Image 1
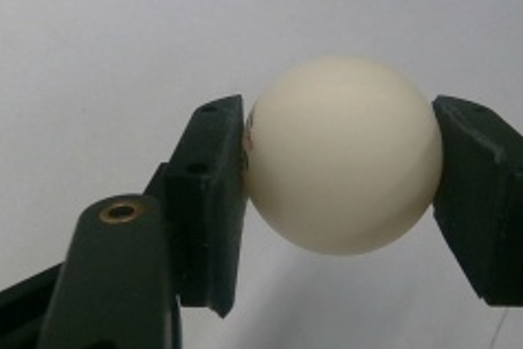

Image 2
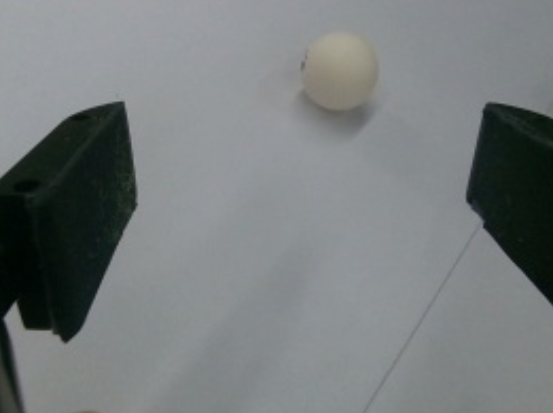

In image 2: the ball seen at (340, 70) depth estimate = 9 inches
